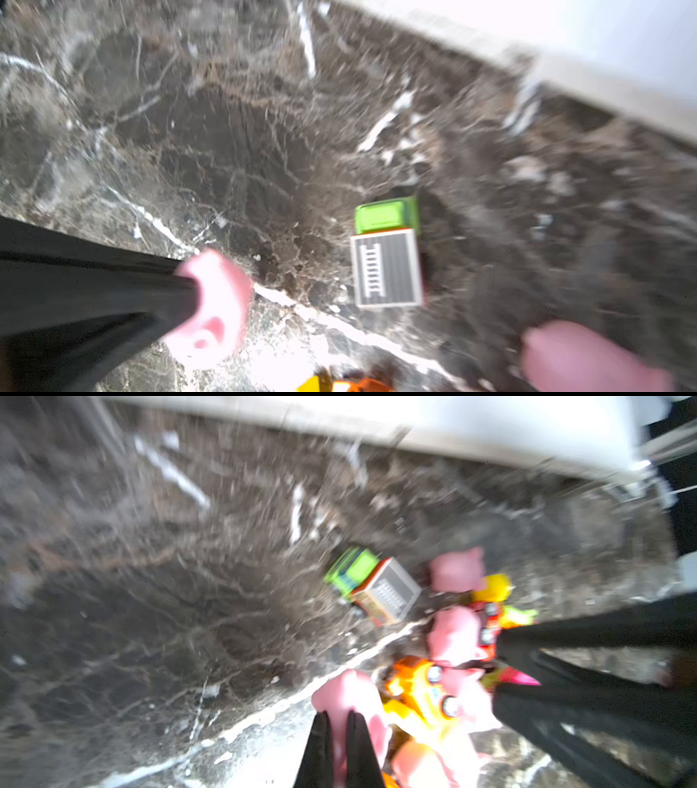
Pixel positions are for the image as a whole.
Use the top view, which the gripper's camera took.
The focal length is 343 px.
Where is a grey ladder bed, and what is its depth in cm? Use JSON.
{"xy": [385, 251], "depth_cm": 14.2}
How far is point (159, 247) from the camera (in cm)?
23.7
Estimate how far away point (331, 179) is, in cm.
19.6
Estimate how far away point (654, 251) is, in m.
0.14
